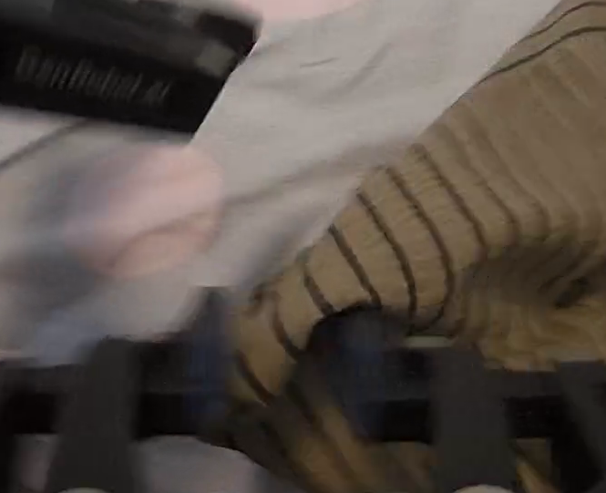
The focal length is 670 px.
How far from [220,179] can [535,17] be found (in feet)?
0.580

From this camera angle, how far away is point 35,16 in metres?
0.126

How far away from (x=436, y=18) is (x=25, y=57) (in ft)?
0.787

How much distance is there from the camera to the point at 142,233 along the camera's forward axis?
294 millimetres

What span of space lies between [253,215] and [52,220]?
0.309 feet

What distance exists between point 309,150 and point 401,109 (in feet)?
0.151

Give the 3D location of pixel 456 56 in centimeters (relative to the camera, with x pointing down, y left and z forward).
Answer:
(-8.9, -7.4, 31.2)

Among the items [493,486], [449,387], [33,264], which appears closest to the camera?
[493,486]

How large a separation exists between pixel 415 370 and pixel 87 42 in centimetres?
9.6

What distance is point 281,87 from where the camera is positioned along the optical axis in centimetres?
31.4

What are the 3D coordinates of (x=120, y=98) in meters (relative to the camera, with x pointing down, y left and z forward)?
(-0.034, 0.042, 0.152)

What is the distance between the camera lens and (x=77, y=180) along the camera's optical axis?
1.002ft

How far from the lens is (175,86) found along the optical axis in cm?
15.8

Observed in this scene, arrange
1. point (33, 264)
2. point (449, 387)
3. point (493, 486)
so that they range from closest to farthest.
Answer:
point (493, 486)
point (449, 387)
point (33, 264)

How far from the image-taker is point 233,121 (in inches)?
12.15

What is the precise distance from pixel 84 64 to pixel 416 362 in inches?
3.76

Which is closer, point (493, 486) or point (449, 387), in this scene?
point (493, 486)

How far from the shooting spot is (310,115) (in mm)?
306

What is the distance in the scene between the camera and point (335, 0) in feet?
1.085

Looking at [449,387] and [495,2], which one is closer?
[449,387]

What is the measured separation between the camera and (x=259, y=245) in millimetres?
287

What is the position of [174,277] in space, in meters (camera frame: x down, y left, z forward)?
(0.014, 0.054, 0.286)
